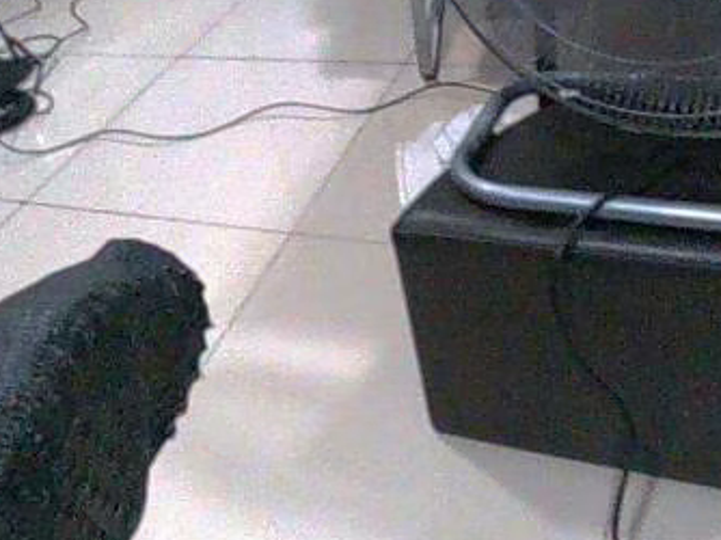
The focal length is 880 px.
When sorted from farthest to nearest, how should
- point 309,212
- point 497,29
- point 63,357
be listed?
point 309,212, point 497,29, point 63,357

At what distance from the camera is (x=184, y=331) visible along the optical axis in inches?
4.04

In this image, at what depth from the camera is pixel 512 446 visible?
0.97 meters

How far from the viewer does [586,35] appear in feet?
2.28

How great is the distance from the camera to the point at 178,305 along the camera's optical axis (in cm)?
10.0

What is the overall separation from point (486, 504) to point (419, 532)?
0.07m

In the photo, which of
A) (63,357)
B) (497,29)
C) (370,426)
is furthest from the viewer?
(370,426)

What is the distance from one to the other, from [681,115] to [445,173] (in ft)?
0.78

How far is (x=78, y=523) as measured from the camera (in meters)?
0.07

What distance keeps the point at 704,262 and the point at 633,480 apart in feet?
1.02

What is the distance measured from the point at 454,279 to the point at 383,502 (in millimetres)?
284

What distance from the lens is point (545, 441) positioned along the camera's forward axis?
3.098ft

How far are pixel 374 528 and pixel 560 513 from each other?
19.3cm

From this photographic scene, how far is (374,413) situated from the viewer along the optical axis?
1057 millimetres

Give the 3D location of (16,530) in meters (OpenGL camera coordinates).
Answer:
(-0.025, -0.018, -0.066)

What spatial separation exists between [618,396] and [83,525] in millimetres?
819

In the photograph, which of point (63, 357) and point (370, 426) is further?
point (370, 426)

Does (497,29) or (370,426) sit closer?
(497,29)

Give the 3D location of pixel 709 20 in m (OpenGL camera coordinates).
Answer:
(0.259, 0.185, -0.635)

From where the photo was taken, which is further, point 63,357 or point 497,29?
point 497,29

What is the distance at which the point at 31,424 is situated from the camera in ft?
0.22

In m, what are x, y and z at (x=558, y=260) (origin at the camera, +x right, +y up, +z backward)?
(0.169, 0.008, -0.759)

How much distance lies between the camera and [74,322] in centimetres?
7.9
